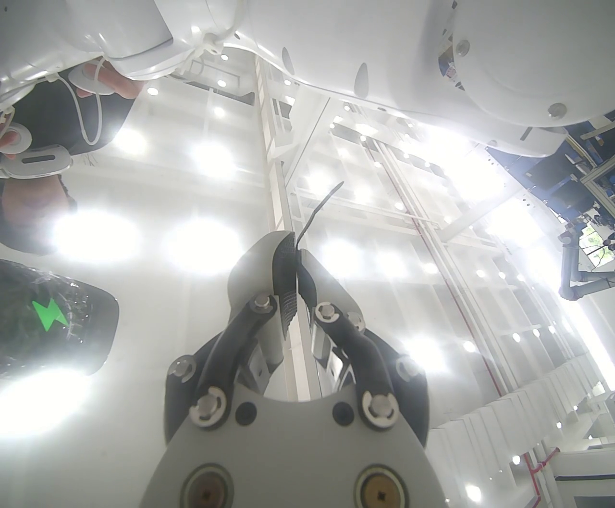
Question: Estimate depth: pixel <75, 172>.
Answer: Estimated at 118.2 inches.

